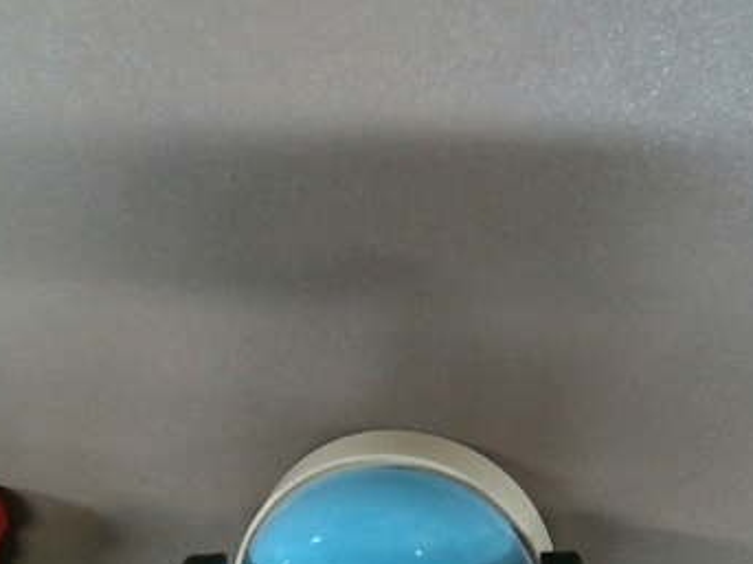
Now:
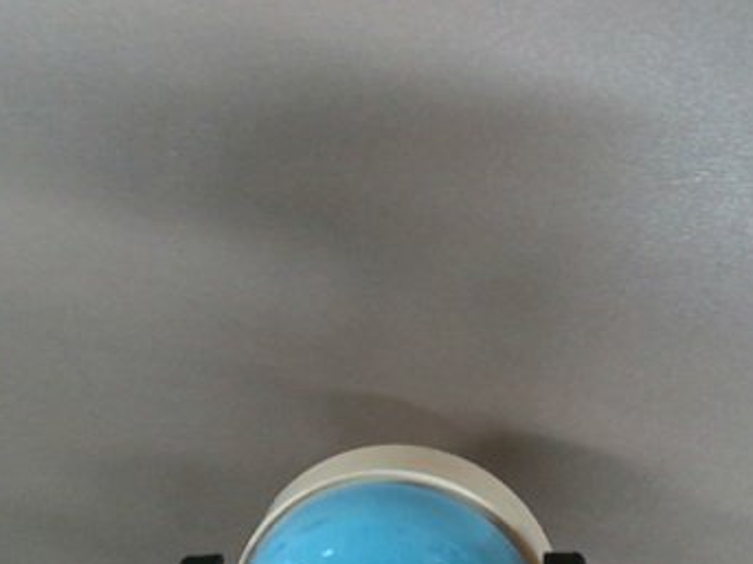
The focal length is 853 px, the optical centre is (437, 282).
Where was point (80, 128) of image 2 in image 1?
out of view
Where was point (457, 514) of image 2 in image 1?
moved
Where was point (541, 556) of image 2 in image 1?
on the gripper
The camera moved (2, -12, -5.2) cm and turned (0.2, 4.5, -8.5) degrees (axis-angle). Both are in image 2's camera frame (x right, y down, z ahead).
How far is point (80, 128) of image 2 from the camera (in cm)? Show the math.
In image 1: out of view, so can't triangulate
Estimated depth ≈ 19.7 cm
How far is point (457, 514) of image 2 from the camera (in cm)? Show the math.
In image 1: it moved, so can't triangulate
Estimated depth ≈ 14.9 cm
